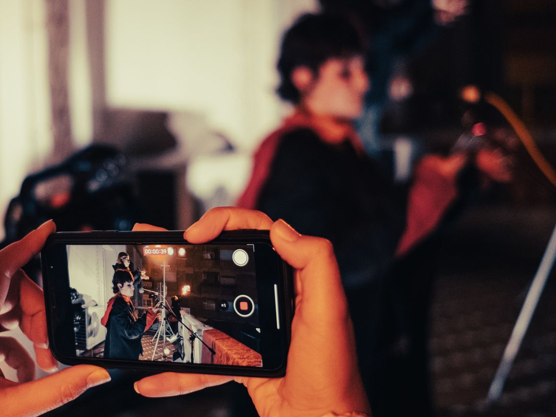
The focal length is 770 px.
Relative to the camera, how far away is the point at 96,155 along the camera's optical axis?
102 cm

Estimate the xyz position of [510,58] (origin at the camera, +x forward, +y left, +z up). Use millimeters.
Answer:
(9376, -2735, 1775)

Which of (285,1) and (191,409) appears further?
(285,1)

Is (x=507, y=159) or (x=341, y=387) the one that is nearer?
(x=341, y=387)

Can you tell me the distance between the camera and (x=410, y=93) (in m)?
5.15

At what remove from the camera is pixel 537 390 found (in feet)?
10.7

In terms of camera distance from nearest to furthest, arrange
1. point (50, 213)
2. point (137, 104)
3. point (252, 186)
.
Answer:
1. point (50, 213)
2. point (252, 186)
3. point (137, 104)

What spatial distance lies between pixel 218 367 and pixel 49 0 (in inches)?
113

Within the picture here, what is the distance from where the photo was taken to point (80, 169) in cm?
99

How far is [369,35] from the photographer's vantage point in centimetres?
303

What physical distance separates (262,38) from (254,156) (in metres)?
3.50

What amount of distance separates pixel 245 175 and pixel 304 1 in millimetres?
1597

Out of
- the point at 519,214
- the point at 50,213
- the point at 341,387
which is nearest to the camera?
the point at 341,387

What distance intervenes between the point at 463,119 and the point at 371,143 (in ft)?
4.45

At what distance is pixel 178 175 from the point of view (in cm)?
349

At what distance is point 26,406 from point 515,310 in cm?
427

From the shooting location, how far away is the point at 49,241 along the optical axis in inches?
24.4

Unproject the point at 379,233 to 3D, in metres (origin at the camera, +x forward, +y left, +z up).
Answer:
(1.66, -0.22, -0.05)

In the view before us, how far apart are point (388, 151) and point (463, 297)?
1.01 meters

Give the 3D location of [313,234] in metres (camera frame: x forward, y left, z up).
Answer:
(1.43, -0.07, -0.05)

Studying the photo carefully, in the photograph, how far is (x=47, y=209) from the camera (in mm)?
998

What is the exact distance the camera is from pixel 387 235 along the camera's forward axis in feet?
5.50

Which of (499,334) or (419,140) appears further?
(419,140)
